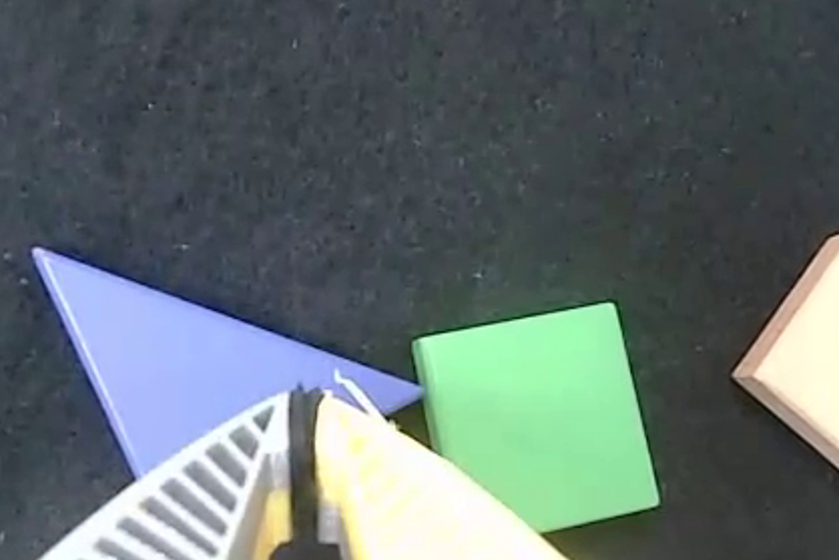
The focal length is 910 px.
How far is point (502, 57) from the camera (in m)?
0.17
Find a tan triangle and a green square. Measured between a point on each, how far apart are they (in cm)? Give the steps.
Tan triangle: at (827, 366), depth ≈ 16.3 cm
Green square: at (536, 416), depth ≈ 15.0 cm
Offset across the image ≈ 5.4 cm
Depth offset = 16.3 - 15.0 = 1.3 cm
Total distance = √(offset across the image² + depth offset²) = √(5.4² + 1.3²) = 5.6 cm
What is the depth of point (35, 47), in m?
0.15
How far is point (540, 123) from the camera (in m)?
0.17
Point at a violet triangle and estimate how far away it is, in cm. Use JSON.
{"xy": [163, 354], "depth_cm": 14.4}
